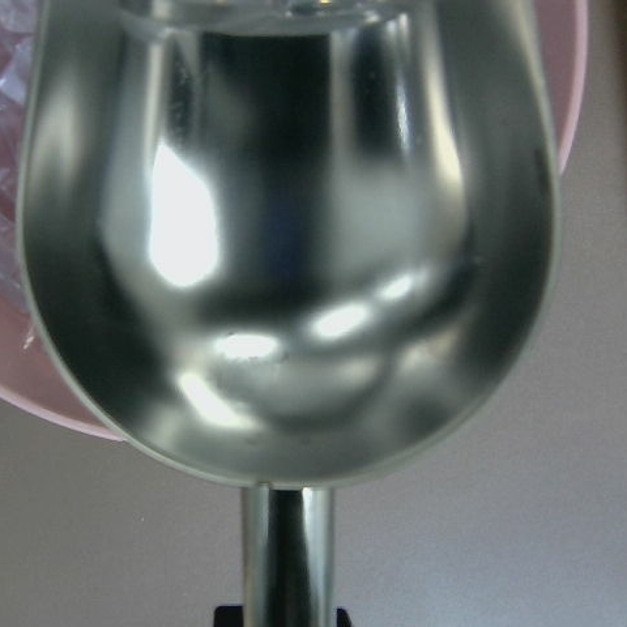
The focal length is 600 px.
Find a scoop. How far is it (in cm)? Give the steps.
Position in the image: (286, 212)
Edge pixels: (34, 313), (537, 313)
Size in pixels = 537 - 34 = 503 px
Actual size ~ 9.6 cm
Distance = focal length * actual size / size in pixels = 600 * 9.6 / 503 = 11.5 cm
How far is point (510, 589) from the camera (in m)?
0.315
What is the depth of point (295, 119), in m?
0.122
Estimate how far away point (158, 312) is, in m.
0.118
